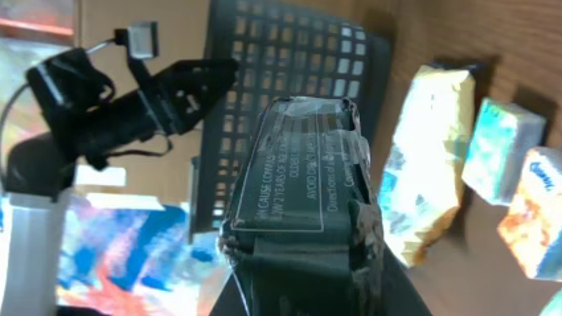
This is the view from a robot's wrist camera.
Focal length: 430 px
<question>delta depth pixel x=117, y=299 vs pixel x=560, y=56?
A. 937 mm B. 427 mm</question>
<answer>A.</answer>
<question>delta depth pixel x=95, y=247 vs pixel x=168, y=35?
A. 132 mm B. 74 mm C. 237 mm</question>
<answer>C.</answer>
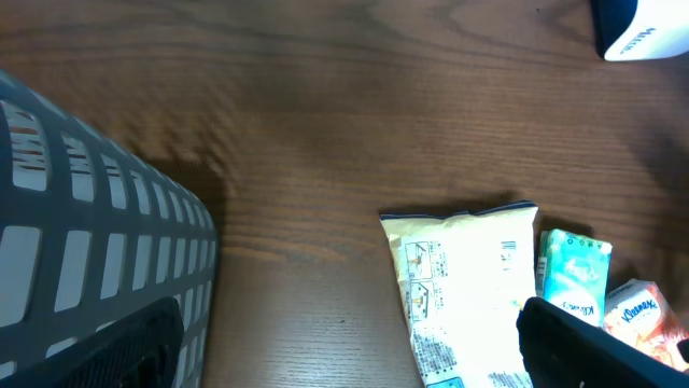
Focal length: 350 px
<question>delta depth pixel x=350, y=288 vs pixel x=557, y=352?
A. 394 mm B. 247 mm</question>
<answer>B.</answer>
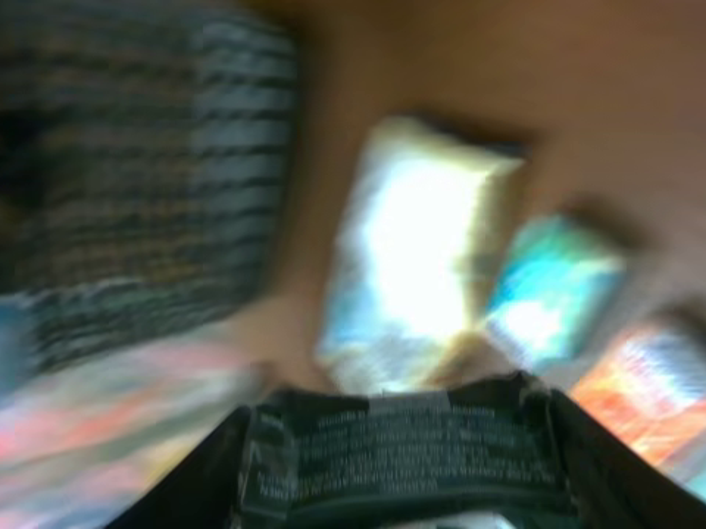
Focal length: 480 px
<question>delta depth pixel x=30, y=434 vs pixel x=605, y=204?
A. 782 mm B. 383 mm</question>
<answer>A.</answer>
